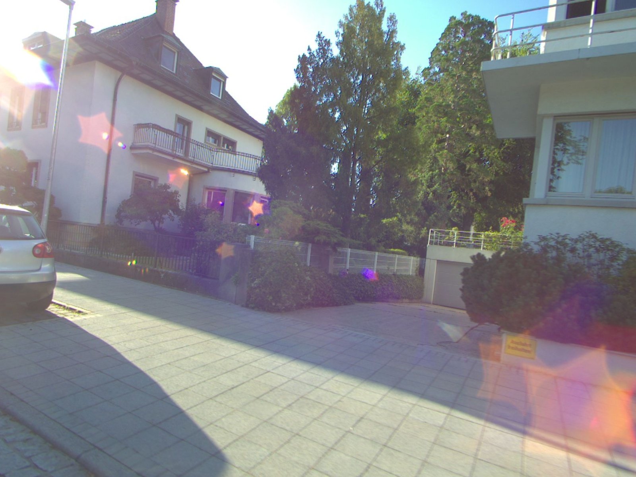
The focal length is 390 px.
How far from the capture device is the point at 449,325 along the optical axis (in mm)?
8355

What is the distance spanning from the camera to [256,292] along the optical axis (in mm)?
7141

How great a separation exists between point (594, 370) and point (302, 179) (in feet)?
33.5

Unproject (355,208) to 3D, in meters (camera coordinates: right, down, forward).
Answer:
(1.33, -1.02, 14.18)

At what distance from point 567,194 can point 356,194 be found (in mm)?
6791

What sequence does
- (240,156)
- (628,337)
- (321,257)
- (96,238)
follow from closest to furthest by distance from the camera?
(628,337) < (321,257) < (96,238) < (240,156)

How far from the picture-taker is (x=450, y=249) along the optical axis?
64.5ft

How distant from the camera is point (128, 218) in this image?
15.3 meters

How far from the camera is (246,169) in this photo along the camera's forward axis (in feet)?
79.6

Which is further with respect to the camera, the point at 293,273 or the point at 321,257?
the point at 321,257

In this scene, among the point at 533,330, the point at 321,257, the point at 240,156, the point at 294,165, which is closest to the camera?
the point at 533,330

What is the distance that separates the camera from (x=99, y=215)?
52.4ft

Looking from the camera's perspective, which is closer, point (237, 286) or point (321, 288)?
point (237, 286)

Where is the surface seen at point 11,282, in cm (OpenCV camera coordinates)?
(-392, 53, 477)

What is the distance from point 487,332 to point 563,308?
10.6ft

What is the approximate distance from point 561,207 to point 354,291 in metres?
5.66

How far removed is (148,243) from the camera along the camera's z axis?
47.9ft

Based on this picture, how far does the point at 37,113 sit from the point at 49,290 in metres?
16.6

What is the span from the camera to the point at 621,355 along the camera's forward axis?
489cm

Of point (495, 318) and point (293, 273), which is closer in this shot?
point (495, 318)

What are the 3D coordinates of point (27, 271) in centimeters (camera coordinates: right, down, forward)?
(-386, 41, 496)

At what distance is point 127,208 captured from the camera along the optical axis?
50.7ft

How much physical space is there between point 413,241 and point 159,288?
16448 mm
